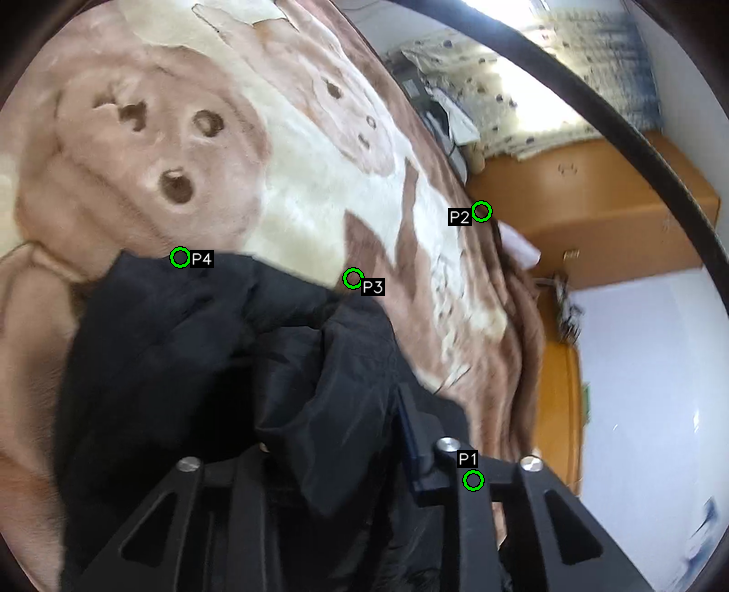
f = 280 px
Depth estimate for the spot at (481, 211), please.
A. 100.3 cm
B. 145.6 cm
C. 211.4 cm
A
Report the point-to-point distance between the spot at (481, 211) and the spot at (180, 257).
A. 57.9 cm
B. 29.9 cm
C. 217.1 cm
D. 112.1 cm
D
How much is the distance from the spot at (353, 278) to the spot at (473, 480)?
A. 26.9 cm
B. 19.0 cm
A
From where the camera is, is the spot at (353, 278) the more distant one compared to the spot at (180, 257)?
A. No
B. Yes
B
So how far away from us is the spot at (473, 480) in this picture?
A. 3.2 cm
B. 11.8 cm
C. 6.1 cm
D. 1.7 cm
C
